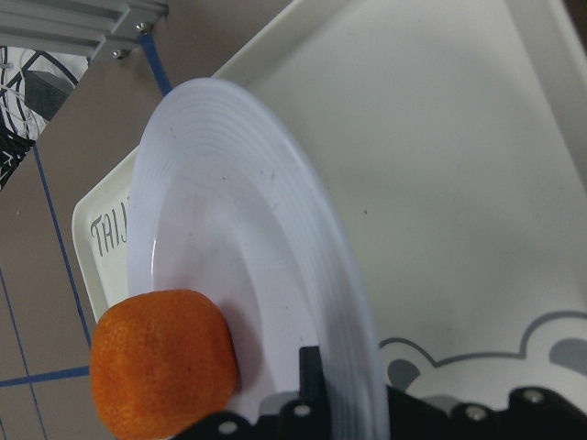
Along the camera's viewing axis, pixel (219,285) is 10.5in out.
Pixel (205,355) is at a depth of 10.3in.
As the crow flies, pixel (205,355) to pixel (161,340) is 1.1in.
